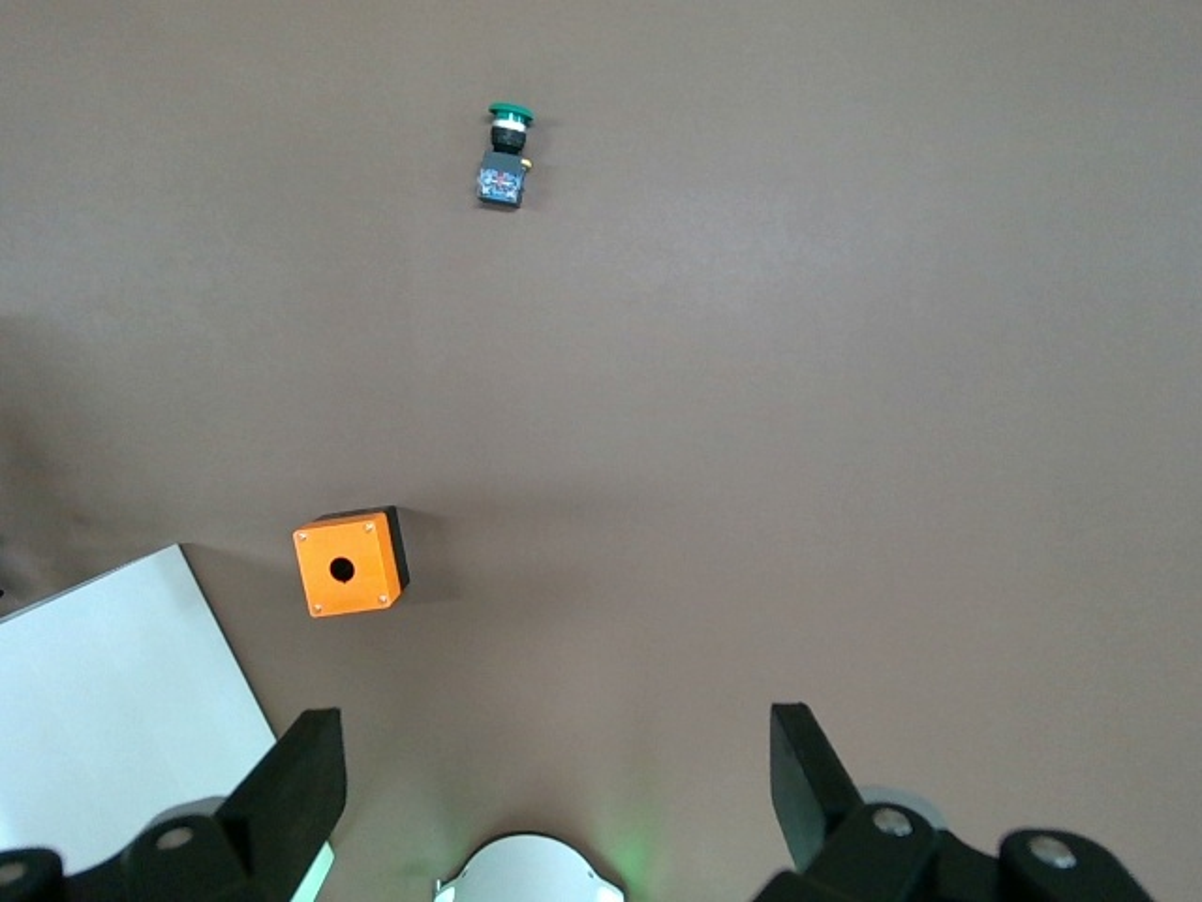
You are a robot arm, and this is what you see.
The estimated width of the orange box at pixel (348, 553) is 86 millimetres.
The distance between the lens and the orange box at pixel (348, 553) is 618 millimetres.
